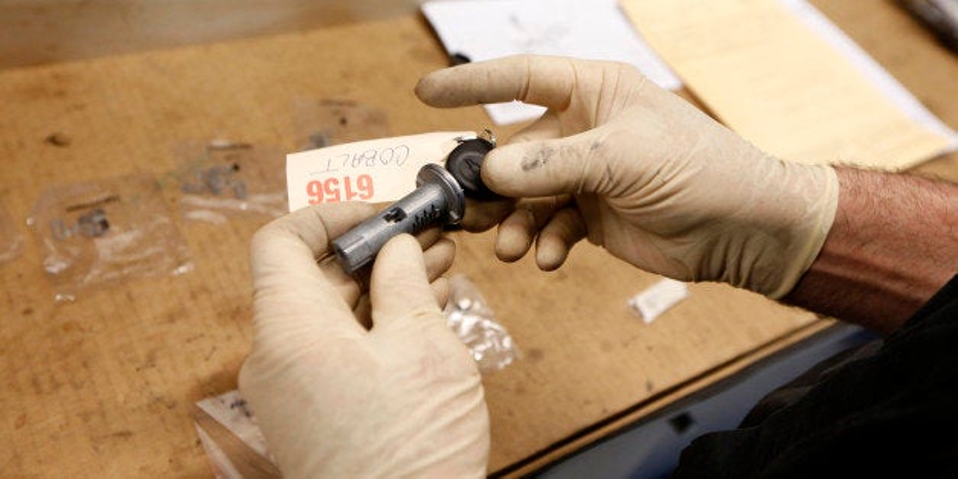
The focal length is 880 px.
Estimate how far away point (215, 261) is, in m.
0.474
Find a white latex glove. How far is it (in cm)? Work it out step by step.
Location: (639, 176)
Endpoints: (417, 87), (819, 246)
Size in the image = sqrt((819 - 417)^2 + (246 - 87)^2) = 432 px
Actual size: about 20.6 cm
Depth = focal length * actual size / size in the image = 880 * 20.6 / 432 = 42.0 cm
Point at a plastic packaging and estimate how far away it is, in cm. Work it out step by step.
Location: (106, 234)
Endpoints: (37, 235), (177, 232)
Size in the image = sqrt((177 - 37)^2 + (235 - 232)^2) = 140 px
Actual size: about 7.5 cm
Depth = focal length * actual size / size in the image = 880 * 7.5 / 140 = 47.1 cm
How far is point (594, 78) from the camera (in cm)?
42.3
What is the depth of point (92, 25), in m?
0.526
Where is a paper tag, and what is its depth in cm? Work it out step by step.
Location: (365, 168)
Endpoints: (287, 186), (475, 135)
Size in the image = sqrt((475 - 287)^2 + (186 - 135)^2) = 195 px
Actual size: about 9.3 cm
Depth = focal length * actual size / size in the image = 880 * 9.3 / 195 = 42.0 cm
